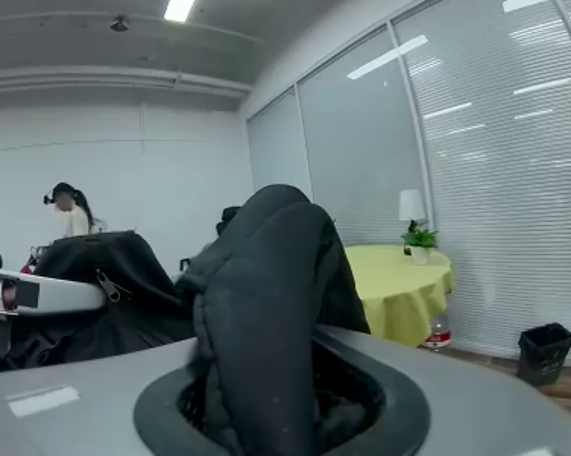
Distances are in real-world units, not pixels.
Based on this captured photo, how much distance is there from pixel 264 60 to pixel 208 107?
1.061 m

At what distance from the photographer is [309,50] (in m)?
1.925

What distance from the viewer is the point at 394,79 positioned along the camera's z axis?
1.385m

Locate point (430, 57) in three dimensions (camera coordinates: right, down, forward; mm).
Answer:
(983, -1131, 1137)

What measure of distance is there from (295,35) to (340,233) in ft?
7.185

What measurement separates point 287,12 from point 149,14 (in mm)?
1559

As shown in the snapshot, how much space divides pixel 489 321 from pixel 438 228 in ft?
2.383

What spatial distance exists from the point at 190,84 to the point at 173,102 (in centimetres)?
47.0

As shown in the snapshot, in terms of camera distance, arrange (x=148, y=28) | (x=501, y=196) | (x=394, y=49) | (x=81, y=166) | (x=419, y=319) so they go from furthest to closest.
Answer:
(x=81, y=166) → (x=148, y=28) → (x=394, y=49) → (x=501, y=196) → (x=419, y=319)

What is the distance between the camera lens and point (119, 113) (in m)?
2.327

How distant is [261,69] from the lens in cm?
258.0

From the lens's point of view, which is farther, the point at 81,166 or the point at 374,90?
the point at 81,166

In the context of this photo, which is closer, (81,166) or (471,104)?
(471,104)

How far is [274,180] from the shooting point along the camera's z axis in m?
2.750

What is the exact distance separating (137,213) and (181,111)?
1492 mm

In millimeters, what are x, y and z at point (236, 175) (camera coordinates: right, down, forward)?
(-711, -744, 3182)

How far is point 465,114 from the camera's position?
42.76 inches

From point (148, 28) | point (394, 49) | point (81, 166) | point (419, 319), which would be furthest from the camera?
point (81, 166)

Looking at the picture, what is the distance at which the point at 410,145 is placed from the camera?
1411 millimetres

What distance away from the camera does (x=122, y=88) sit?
91.25 inches

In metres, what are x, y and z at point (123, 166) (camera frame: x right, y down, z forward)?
(-1.981, -0.713, 2.403)

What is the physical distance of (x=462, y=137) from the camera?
1136 millimetres

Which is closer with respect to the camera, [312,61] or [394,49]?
[394,49]
